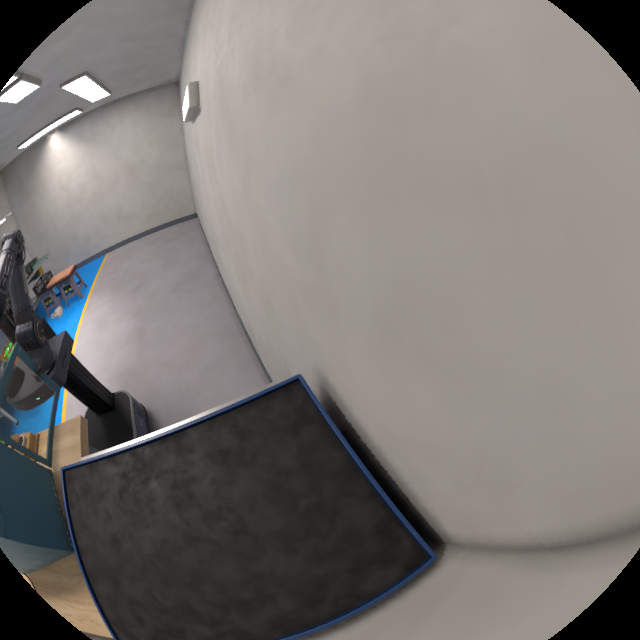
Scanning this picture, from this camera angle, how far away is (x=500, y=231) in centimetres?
10.4

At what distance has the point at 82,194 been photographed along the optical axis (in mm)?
2130

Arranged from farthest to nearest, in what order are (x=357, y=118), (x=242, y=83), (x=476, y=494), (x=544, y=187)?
(x=242, y=83) > (x=476, y=494) > (x=357, y=118) > (x=544, y=187)

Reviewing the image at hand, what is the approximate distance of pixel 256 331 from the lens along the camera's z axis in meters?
1.193

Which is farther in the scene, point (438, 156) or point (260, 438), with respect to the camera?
point (260, 438)

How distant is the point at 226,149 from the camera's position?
54.9cm

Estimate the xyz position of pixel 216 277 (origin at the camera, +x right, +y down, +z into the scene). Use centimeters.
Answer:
(-112.2, -46.1, 237.3)

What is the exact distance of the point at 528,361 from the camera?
0.111m

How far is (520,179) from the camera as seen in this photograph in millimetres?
79

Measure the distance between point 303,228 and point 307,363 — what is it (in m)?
0.335

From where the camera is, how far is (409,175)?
0.144 m

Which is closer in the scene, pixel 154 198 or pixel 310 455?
pixel 310 455

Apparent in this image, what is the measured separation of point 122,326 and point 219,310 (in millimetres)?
1129

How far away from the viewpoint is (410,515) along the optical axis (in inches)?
13.84

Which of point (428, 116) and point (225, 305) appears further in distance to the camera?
point (225, 305)

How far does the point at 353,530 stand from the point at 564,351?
15.18 inches

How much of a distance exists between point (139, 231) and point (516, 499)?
505.7cm

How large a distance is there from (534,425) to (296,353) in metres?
0.553

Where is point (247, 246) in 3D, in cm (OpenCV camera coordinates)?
(-22.6, -22.9, 69.0)

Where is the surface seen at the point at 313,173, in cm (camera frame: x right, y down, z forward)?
(-0.8, -17.6, 24.7)

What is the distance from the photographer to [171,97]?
2041 millimetres

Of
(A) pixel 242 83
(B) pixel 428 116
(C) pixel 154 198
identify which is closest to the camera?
(B) pixel 428 116

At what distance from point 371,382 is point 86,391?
152.3cm
